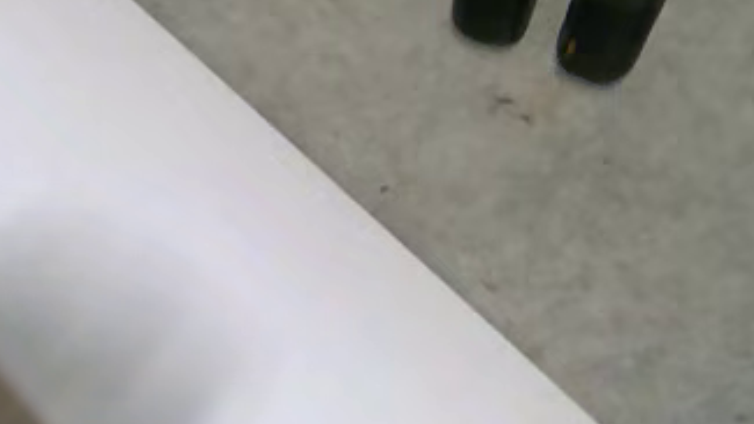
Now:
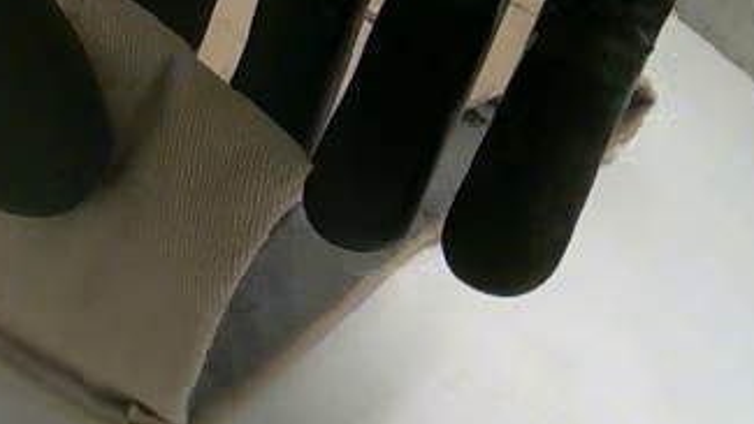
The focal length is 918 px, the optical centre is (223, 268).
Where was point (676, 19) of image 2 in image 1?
out of view
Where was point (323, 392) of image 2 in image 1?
out of view
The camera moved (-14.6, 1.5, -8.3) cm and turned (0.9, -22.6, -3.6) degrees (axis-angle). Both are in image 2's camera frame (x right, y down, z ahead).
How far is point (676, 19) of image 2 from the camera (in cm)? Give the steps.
In image 1: out of view, so can't triangulate
Depth by eye ≈ 64.0 cm
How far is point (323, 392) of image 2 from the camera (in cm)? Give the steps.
In image 1: out of view, so can't triangulate
Depth by eye ≈ 21.0 cm
